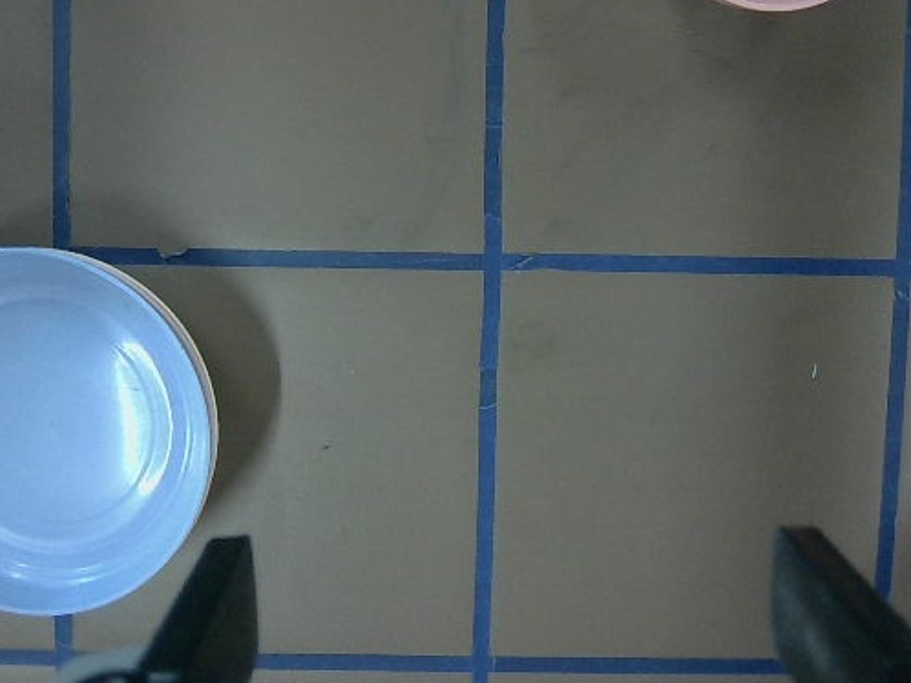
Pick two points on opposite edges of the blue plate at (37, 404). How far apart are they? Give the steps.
Actual size ≈ 20.4 cm
Opposite edges: (37, 249), (37, 612)
Size in pixels = 612 - 249 = 363 px
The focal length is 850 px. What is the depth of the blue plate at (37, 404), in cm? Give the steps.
Depth = focal length · actual size / size in pixels = 850 · 20.4 / 363 = 47.8 cm
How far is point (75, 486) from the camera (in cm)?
49.1
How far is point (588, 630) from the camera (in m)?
0.500
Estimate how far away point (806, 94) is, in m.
0.485
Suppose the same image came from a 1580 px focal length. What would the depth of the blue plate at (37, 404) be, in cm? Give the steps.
Depth = focal length · actual size / size in pixels = 1580 · 20.4 / 363 = 88.8 cm
